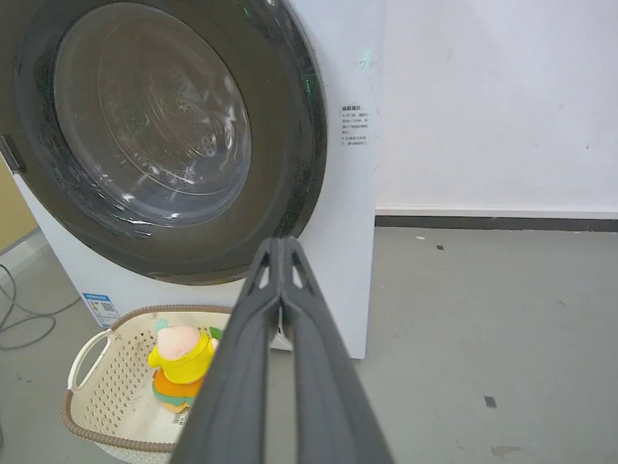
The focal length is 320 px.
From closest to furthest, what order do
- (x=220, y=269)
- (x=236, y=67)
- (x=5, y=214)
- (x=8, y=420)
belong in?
1. (x=236, y=67)
2. (x=220, y=269)
3. (x=8, y=420)
4. (x=5, y=214)

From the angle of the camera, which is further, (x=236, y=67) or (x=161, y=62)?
(x=161, y=62)

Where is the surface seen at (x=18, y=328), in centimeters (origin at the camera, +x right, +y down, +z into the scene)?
(-77.9, 26.1, 75.2)

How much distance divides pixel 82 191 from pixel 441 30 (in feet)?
2.72

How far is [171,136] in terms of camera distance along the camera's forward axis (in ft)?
1.52

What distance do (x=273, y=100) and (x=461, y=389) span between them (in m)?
0.59

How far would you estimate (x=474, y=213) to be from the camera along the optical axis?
971mm

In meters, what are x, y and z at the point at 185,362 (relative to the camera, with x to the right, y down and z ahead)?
(-0.212, 0.225, 0.522)

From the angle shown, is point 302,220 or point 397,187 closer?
point 302,220

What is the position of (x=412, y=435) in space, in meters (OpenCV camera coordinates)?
(0.171, 0.338, 0.536)

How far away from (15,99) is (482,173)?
3.377 feet

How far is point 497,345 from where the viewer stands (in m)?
0.67

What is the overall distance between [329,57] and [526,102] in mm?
703

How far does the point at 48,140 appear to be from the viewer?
43.0cm

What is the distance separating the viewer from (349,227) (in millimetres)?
456

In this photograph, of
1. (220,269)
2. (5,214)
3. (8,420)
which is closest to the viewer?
(220,269)

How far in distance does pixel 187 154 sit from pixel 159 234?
0.450 ft

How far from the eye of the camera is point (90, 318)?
77.5 cm

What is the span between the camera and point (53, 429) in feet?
1.76

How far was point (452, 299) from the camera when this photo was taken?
782 millimetres

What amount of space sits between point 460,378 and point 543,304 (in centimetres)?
30.7

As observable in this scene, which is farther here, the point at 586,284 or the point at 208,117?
the point at 586,284

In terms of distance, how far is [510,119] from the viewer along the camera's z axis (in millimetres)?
830
